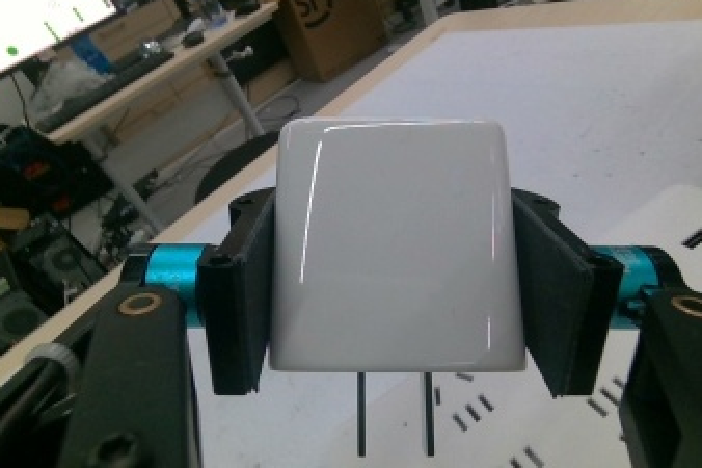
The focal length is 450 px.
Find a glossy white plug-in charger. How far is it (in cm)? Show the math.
Pixel: (395, 292)
Edges: (397, 121), (397, 369)
Size in pixels = 369 − 121 = 248 px
Real size ≈ 5.0 cm
Depth = focal length × real size / size in pixels = 450 × 5.0 / 248 = 9.1 cm
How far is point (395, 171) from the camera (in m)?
0.093
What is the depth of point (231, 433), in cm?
24.5
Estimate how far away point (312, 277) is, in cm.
8.9
